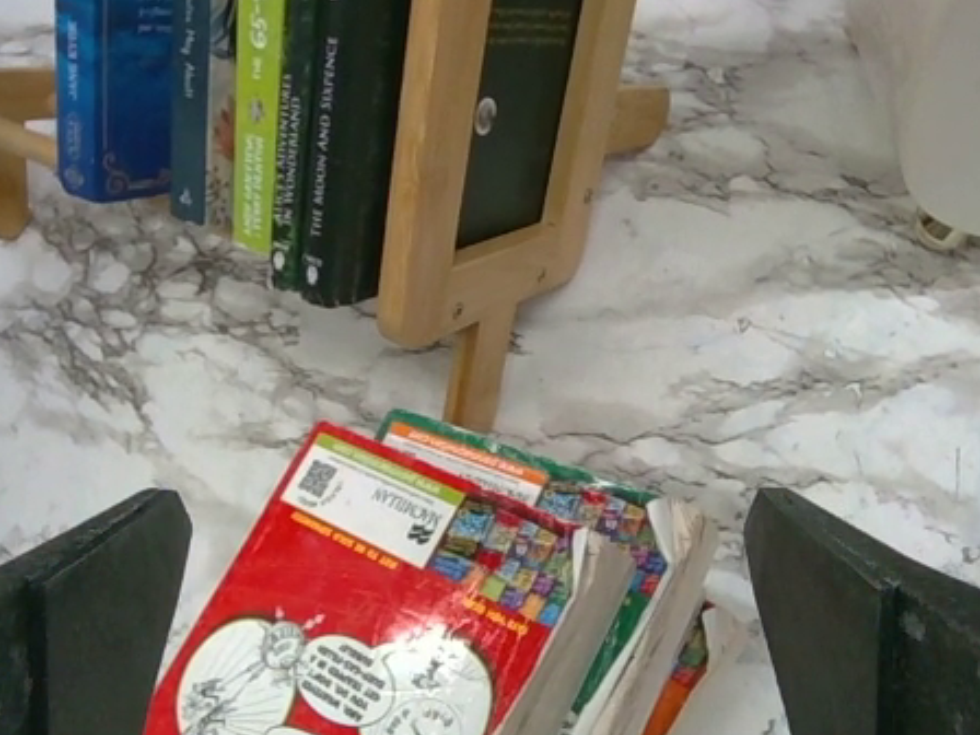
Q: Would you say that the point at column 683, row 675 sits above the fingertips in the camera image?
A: no
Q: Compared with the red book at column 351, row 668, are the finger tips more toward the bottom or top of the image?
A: top
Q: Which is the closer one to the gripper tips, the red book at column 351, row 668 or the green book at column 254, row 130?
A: red book
